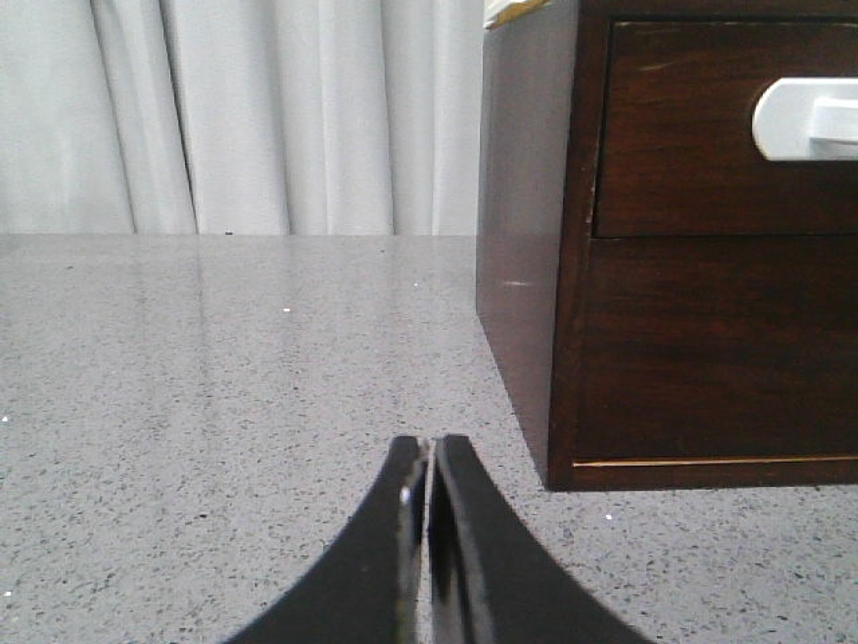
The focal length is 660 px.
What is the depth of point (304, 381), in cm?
39.9
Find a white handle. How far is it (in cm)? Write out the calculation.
Location: (805, 120)
Edges: (804, 78), (804, 160)
Size in pixels = 160 - 78 = 82 px
Physical size ≈ 2.9 cm
Distance from the camera = focal length * physical size / size in pixels = 660 * 2.9 / 82 = 23.3 cm
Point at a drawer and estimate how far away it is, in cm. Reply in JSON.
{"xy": [697, 134], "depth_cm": 25.0}
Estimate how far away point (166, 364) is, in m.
0.424
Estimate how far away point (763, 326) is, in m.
0.275
